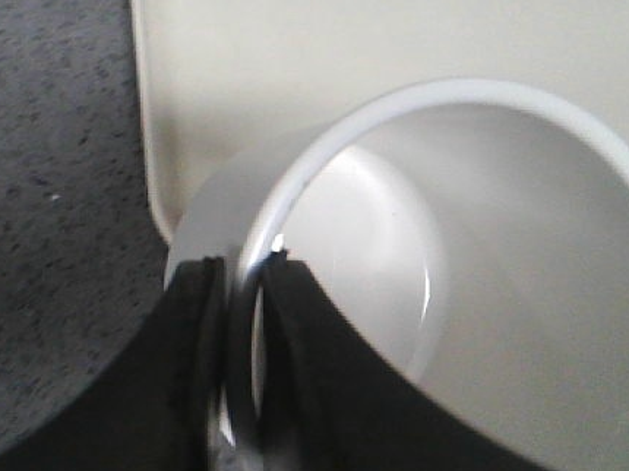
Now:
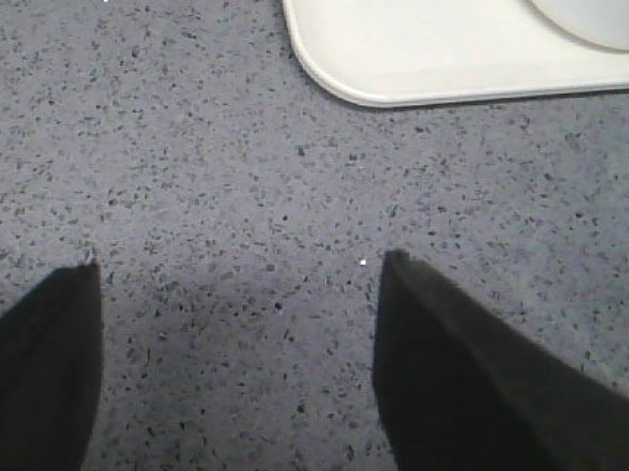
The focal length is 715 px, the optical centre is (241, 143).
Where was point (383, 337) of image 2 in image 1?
on the gripper
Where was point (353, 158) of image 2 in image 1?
hidden
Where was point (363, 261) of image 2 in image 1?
hidden
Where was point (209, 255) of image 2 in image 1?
hidden
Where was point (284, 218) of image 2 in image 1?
hidden
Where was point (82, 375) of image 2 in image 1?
on the gripper
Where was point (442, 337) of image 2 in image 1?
on the gripper
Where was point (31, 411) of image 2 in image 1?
on the gripper
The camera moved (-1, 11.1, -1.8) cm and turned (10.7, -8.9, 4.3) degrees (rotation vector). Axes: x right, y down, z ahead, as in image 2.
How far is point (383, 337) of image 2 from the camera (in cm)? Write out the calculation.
Match in image 1: it moves with the camera, so can't triangulate
Depth by eye: about 11.4 cm
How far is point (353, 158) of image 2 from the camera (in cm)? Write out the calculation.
Match in image 1: hidden, so can't triangulate
Depth by eye: about 27.1 cm
